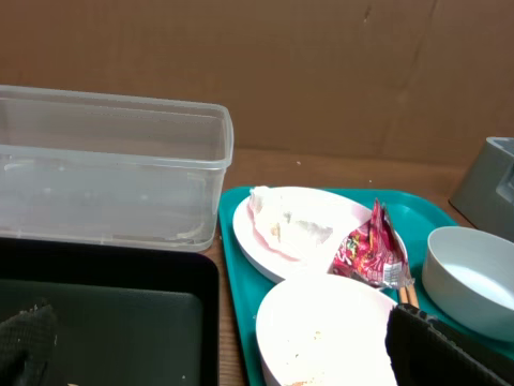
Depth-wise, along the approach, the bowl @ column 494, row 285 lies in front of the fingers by 209 mm.
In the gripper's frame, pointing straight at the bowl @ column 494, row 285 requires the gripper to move down.
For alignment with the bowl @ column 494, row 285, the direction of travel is right.
